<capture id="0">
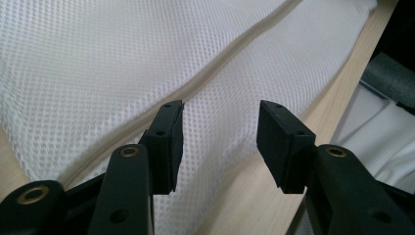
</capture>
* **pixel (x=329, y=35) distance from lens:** 23.3 cm
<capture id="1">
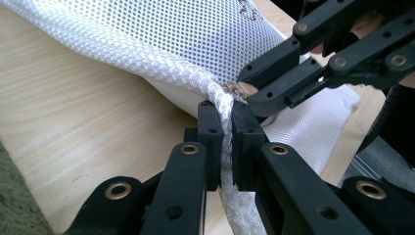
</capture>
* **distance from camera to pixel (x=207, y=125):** 8.7 cm
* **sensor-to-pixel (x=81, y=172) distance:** 17.9 cm
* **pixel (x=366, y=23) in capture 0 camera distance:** 26.2 cm
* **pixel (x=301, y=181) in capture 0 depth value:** 7.8 cm
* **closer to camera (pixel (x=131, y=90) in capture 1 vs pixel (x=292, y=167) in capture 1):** pixel (x=292, y=167) in capture 1
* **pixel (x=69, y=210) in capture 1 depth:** 16.3 cm
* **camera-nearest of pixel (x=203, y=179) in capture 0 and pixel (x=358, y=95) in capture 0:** pixel (x=203, y=179) in capture 0
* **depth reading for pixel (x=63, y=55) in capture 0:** 15.7 cm
